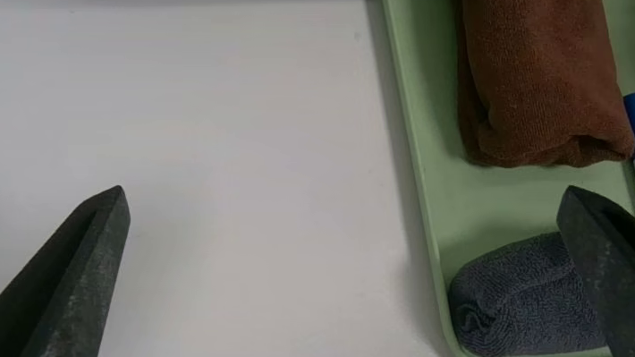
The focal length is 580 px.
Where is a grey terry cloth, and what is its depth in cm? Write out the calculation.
Position in the image: (521, 309)
Endpoints: (503, 247), (535, 354)
Span in the image = sqrt((535 - 503)^2 + (354 - 247)^2) = 112 px
Actual span: about 5.0 cm
Depth = focal length * actual span / span in the image = 580 * 5.0 / 112 = 25.9 cm
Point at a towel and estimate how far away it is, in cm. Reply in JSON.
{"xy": [537, 89], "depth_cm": 27.8}
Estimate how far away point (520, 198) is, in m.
0.321
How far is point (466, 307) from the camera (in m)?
0.275
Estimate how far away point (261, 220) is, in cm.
29.7
